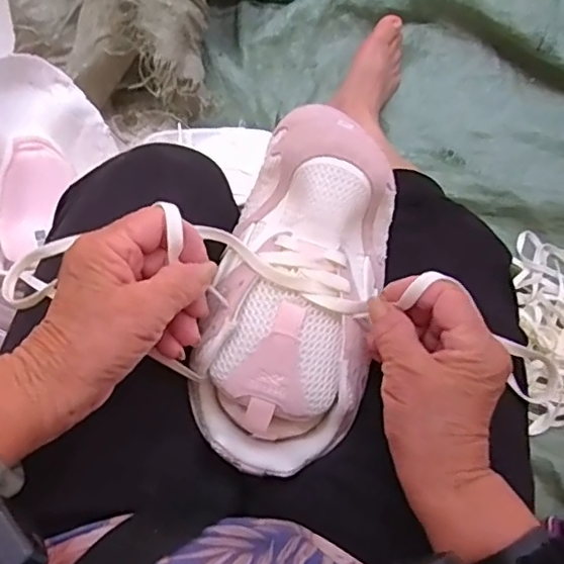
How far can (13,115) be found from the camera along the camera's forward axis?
1.716 feet

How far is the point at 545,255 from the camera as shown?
73.3cm

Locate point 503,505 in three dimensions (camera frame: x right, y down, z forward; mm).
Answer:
(104, 105, 278)

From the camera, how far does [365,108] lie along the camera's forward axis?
2.299 ft

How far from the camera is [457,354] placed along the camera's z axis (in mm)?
300

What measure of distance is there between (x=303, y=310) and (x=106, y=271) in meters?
0.115

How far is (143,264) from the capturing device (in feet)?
1.046

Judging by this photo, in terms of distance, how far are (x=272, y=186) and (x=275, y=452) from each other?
16.9 centimetres

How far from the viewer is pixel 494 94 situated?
78.2cm

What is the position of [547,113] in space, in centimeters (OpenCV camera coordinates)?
(34.6, -22.0, 77.1)

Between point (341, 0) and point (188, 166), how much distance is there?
19.57 inches

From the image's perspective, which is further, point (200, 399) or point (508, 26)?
point (508, 26)

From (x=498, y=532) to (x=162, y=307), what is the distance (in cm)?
18.9

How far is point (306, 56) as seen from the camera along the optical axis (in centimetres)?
79.5

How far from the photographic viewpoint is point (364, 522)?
1.105ft

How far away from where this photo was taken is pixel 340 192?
1.163 ft

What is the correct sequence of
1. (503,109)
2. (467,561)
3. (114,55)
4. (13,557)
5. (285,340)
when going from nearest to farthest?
(13,557), (467,561), (285,340), (114,55), (503,109)

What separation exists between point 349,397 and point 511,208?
0.473 meters

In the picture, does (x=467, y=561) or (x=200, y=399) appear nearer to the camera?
(x=467, y=561)

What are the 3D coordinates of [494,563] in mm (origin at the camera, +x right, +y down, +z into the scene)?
(95, 125, 263)

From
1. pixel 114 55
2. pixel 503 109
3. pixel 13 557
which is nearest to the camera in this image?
pixel 13 557

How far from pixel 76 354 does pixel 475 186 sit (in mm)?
585

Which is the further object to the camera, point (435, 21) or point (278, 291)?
point (435, 21)
